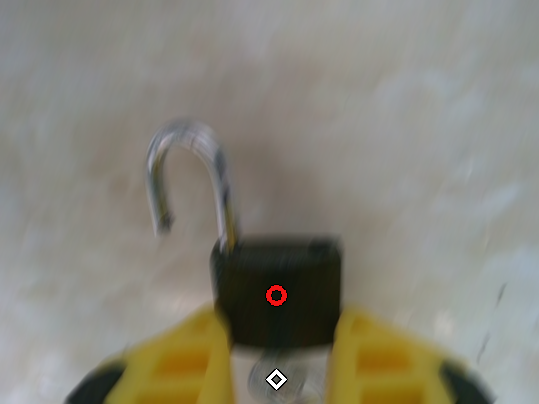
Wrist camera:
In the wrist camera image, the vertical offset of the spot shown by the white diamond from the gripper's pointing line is 0.021 m down.
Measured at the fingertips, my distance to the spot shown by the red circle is 0.018 m.
